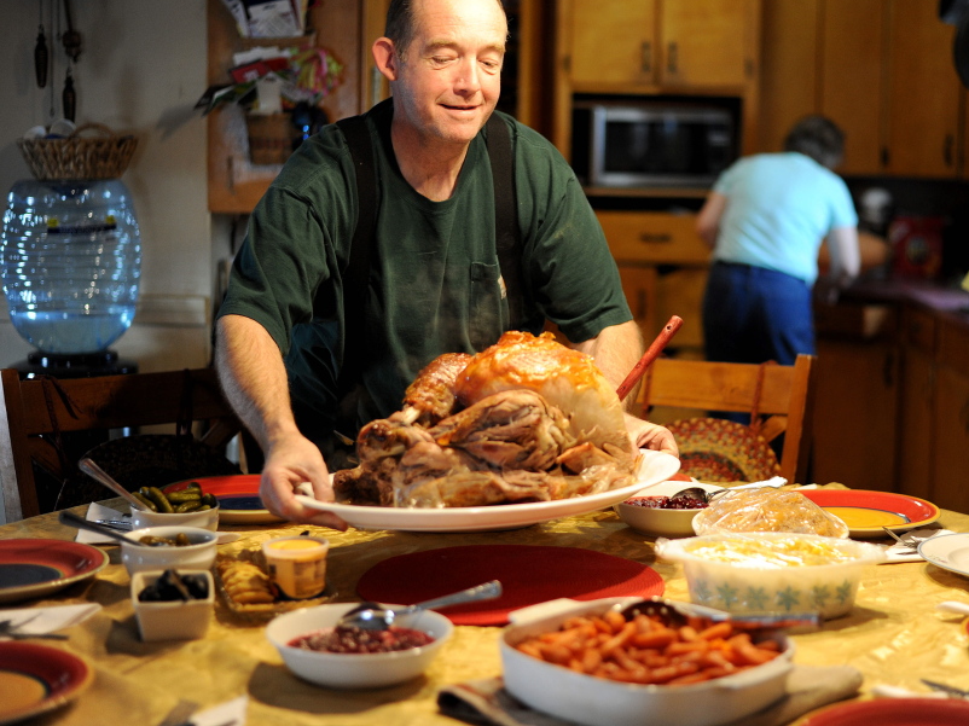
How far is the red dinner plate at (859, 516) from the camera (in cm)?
182.2
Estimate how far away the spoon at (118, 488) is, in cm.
160.8
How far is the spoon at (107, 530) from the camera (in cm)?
137.2
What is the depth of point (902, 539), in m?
1.653
